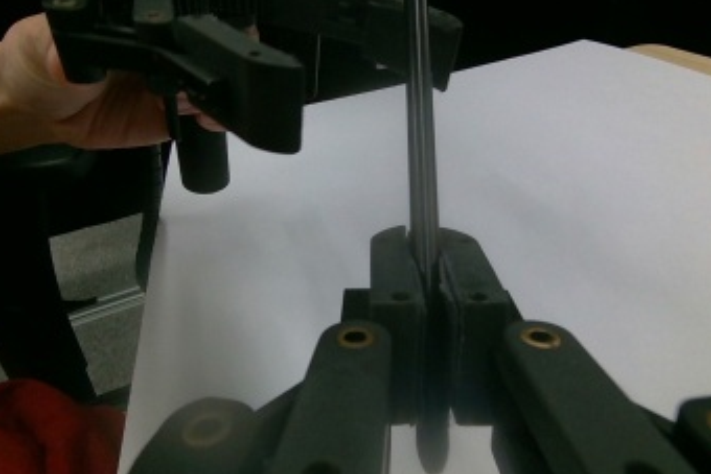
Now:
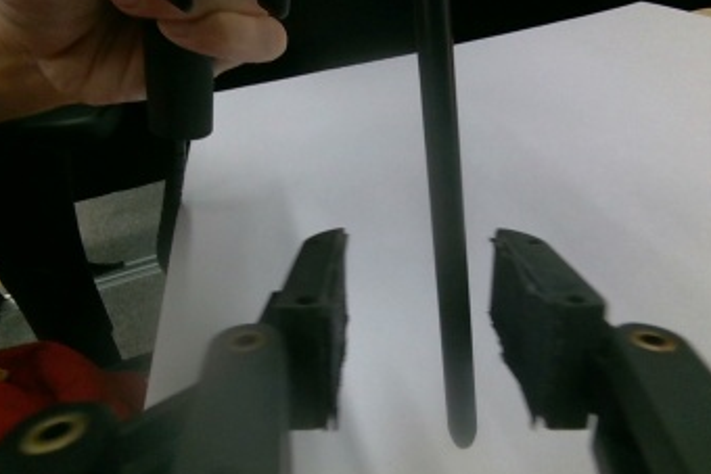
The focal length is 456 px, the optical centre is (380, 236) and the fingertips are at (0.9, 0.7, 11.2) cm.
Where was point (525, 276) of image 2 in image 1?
[443, 275]
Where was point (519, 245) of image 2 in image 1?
[449, 243]
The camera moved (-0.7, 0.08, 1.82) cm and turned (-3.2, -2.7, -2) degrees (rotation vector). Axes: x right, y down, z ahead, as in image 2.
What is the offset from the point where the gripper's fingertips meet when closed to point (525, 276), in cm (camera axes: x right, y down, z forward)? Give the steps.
In image 1: (443, 275)
Lens distortion: small
Without the rotation = (443, 275) rotated by (3.2, 2.7, 2) degrees = (464, 252)
Disparity in x = 464 - 525 = -61 px
Pixels from centre = 464 - 380 = 84 px
Depth = (focal length * move right - pixels from centre * move ahead) / disparity = (456 * (-0.7) - 84 * 1.82) / (-61) = (-319.2 - 152.88) / (-61) = -472.08 / (-61) = 7.7 cm
Right of the camera = (x - centre x) * depth / focal length = (525 - 380) * 7.7 / 456 = 2.4 cm
Down from the camera = (y - centre y) * depth / focal length = (276 - 236) * 7.7 / 456 = 0.7 cm
Offset = (right, down, depth) - fingertips = (2.4, 0.7, 7.7) - (0.9, 0.7, 11.2) = (1.5, 0.0, -3.5) cm
Would the fingertips close on that exact spot? maybe
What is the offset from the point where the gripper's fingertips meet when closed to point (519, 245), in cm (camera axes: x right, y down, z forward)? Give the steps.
In image 1: (449, 243)
Lens distortion: small
Without the rotation = (449, 243) rotated by (3.2, 2.7, 2) degrees = (471, 220)
Disparity in x = 471 - 519 = -48 px
Pixels from centre = 471 - 380 = 91 px
Depth = (focal length * move right - pixels from centre * move ahead) / disparity = (456 * (-0.7) - 91 * 1.82) / (-48) = (-319.2 - 165.62) / (-48) = -484.82 / (-48) = 10.1 cm
Right of the camera = (x - centre x) * depth / focal length = (519 - 380) * 10.1 / 456 = 3.1 cm
Down from the camera = (y - centre y) * depth / focal length = (245 - 236) * 10.1 / 456 = 0.2 cm
Offset = (right, down, depth) - fingertips = (3.1, 0.2, 10.1) - (0.9, 0.7, 11.2) = (2.2, -0.5, -1.1) cm
Would the fingertips close on that exact spot? maybe
